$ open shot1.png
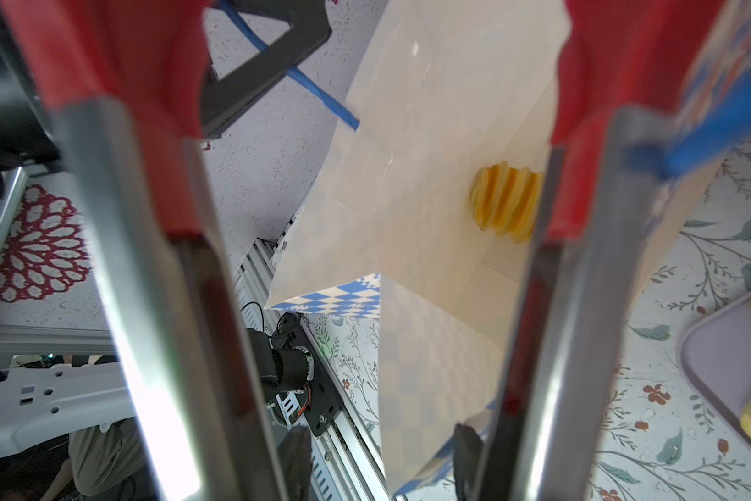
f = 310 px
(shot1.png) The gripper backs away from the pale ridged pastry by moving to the left.
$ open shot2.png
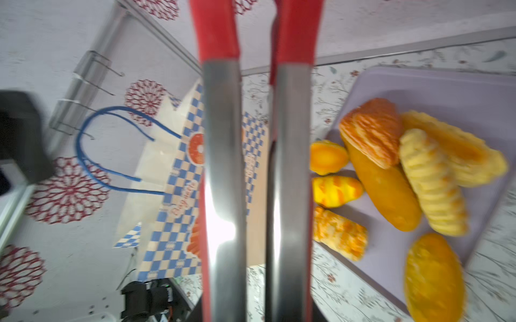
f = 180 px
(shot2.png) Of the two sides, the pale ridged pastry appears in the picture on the right.
